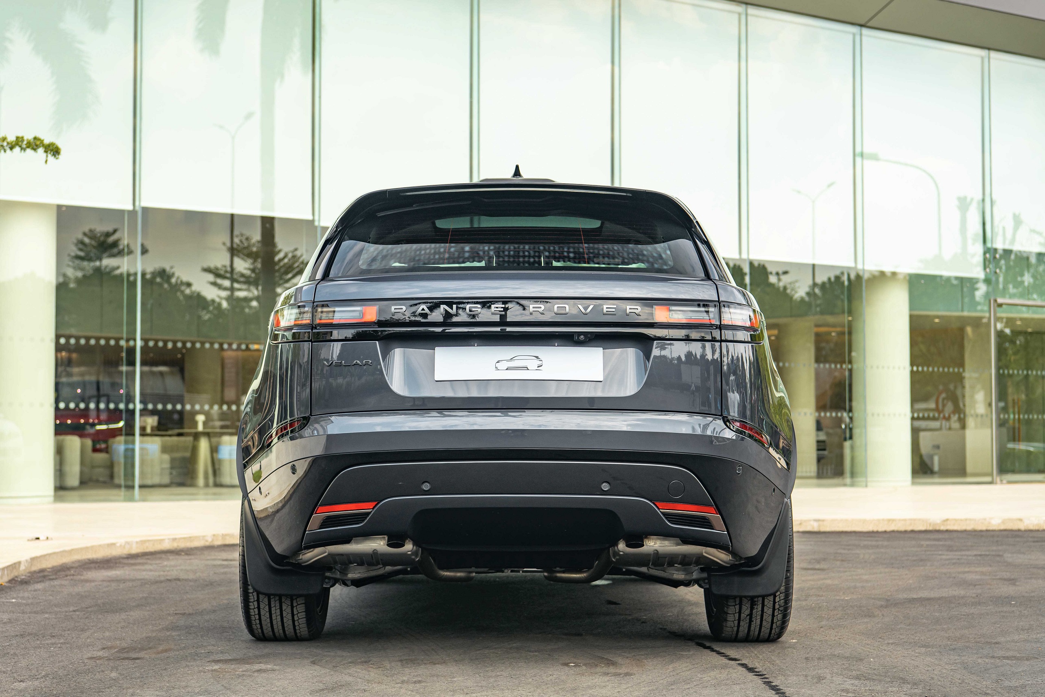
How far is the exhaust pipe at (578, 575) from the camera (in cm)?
620.0
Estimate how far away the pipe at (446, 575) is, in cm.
619.2
